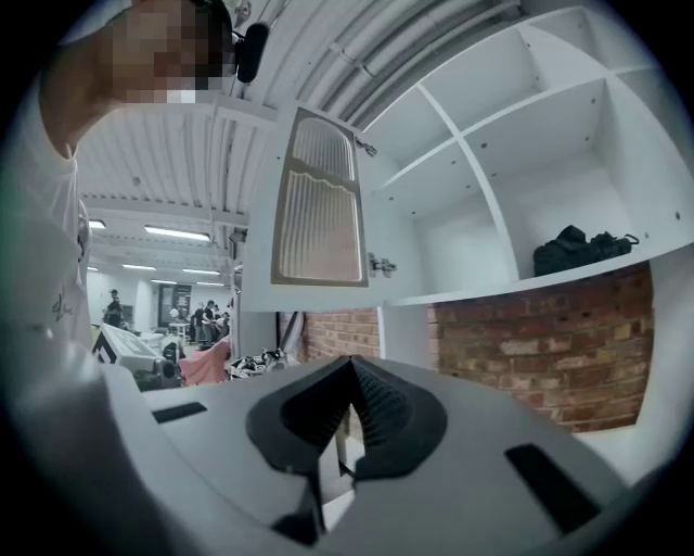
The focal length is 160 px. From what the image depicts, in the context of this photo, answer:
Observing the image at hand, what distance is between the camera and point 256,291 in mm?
243

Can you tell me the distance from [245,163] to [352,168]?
200.3 centimetres

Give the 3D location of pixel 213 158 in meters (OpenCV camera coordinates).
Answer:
(-1.606, -1.380, 1.361)

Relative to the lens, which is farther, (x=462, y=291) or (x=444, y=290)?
(x=444, y=290)

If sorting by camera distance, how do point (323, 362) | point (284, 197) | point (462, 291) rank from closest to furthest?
point (323, 362), point (462, 291), point (284, 197)

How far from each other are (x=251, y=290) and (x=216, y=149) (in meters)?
2.21

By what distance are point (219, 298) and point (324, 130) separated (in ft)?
14.84

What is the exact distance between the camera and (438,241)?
515mm

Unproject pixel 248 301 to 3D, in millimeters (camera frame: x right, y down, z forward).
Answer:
(-157, 42, 233)

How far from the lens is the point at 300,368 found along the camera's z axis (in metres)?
0.09

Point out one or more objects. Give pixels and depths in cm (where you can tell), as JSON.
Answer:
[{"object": "small metal hinge", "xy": [380, 264], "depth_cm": 41.4}, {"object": "black bag", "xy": [581, 250]}]

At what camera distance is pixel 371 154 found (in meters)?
0.52

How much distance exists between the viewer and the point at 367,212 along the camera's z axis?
0.43 m

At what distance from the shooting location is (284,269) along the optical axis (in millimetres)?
279

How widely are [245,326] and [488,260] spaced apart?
7.970 ft

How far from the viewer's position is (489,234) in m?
0.38

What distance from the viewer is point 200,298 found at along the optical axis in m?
3.16

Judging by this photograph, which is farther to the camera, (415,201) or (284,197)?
(415,201)
